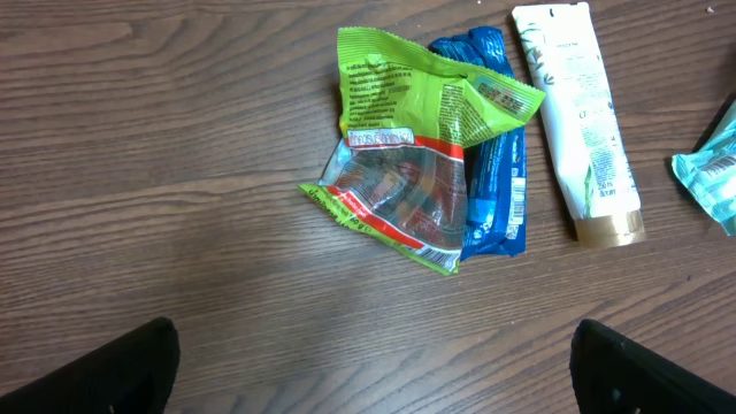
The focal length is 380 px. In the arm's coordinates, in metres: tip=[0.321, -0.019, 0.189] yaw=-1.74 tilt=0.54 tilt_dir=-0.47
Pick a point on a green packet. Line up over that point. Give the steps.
Green packet: at (430, 104)
Where the gripper would land: (322, 264)
Offset right in the image ≈ 0.065 m
Offset up in the image ≈ 0.111 m
Image right, in the arm's axes = (cos(yaw), sin(yaw)) = (cos(-1.74), sin(-1.74)) = (-0.168, -0.986)
Image up, in the arm's axes = (-sin(yaw), cos(yaw)) = (0.986, -0.168)
Move = offset right · image right + offset up · image up = 0.065 · (-0.168, -0.986) + 0.111 · (0.986, -0.168) = (0.099, -0.083) m
Target = tip + move = (0.321, -0.019) + (0.099, -0.083) = (0.420, -0.102) m
Length of the move = √(0.099² + (-0.083)²) = 0.129 m
Lined up already (within 0.02 m)? 0.129 ≥ 0.02, so no
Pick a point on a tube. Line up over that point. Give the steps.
Tube: at (553, 24)
Where the gripper would land: (322, 264)
Offset right in the image ≈ 0.190 m
Offset up in the image ≈ 0.204 m
Image right, in the arm's axes = (cos(yaw), sin(yaw)) = (cos(-1.74), sin(-1.74)) = (-0.168, -0.986)
Image up, in the arm's axes = (-sin(yaw), cos(yaw)) = (0.986, -0.168)
Move = offset right · image right + offset up · image up = 0.190 · (-0.168, -0.986) + 0.204 · (0.986, -0.168) = (0.169, -0.222) m
Target = tip + move = (0.321, -0.019) + (0.169, -0.222) = (0.490, -0.241) m
Length of the move = √(0.169² + (-0.222)²) = 0.279 m
Lined up already (within 0.02 m)? 0.279 ≥ 0.02, so no
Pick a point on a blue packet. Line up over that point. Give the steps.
Blue packet: at (497, 188)
Where the gripper would land: (322, 264)
Offset right in the image ≈ 0.127 m
Offset up in the image ≈ 0.060 m
Image right, in the arm's axes = (cos(yaw), sin(yaw)) = (cos(-1.74), sin(-1.74)) = (-0.168, -0.986)
Image up, in the arm's axes = (-sin(yaw), cos(yaw)) = (0.986, -0.168)
Move = offset right · image right + offset up · image up = 0.127 · (-0.168, -0.986) + 0.060 · (0.986, -0.168) = (0.038, -0.135) m
Target = tip + move = (0.321, -0.019) + (0.038, -0.135) = (0.359, -0.154) m
Length of the move = √(0.038² + (-0.135)²) = 0.140 m
Lined up already (within 0.02 m)? 0.140 ≥ 0.02, so no
